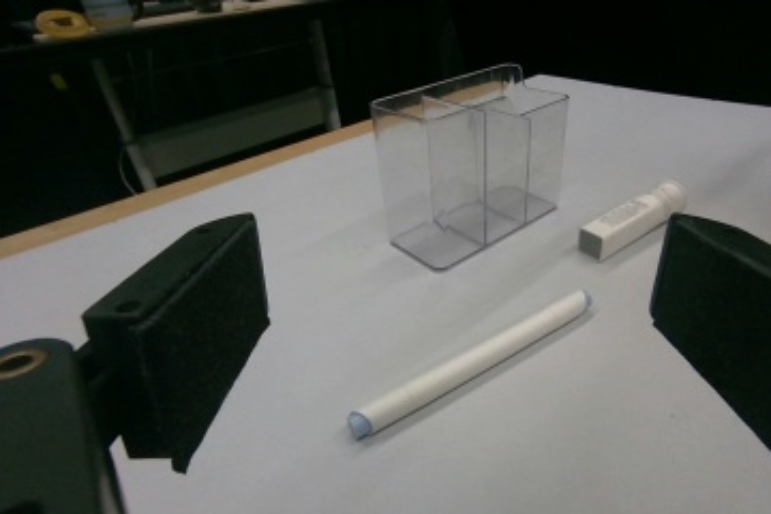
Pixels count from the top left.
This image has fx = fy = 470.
Input: Is the short white tube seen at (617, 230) lost if only the left half of the frame is kept?
Output: yes
Input: With pixel x increasing to the right, is the short white tube's x-coordinate minus the image centre's x negative or positive?
Output: positive
